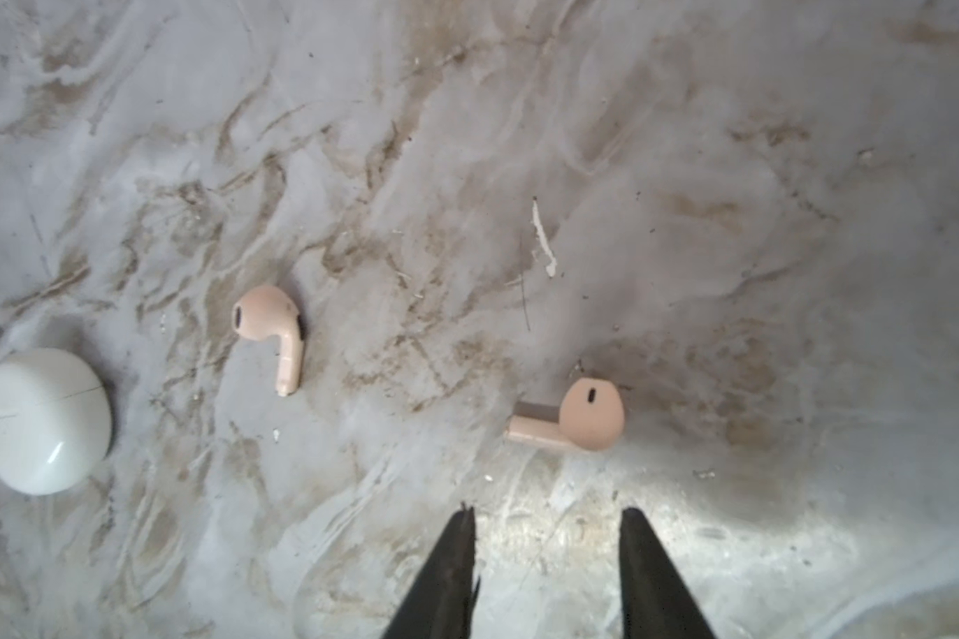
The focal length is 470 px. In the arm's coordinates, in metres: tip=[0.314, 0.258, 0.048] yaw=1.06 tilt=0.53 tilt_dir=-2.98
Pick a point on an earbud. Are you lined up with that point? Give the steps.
Earbud: at (266, 311)
Where the gripper would land: (584, 464)
Offset right in the picture ≈ -0.093 m
Offset up in the picture ≈ 0.035 m
Picture right, in the arm's axes = (cos(yaw), sin(yaw)) = (cos(1.06), sin(1.06)) = (0.489, 0.872)
Picture up, in the arm's axes = (-sin(yaw), cos(yaw)) = (-0.872, 0.489)
Move = offset right × picture right + offset up × picture up = -0.093 × (0.489, 0.872) + 0.035 × (-0.872, 0.489) = (-0.076, -0.064) m
New position = tip + move = (0.314, 0.258) + (-0.076, -0.064) = (0.238, 0.194) m
Length of the move = √((-0.076)² + (-0.064)²) = 0.099 m
Lined up (within 0.02 m)? 0.099 ≥ 0.02, so no
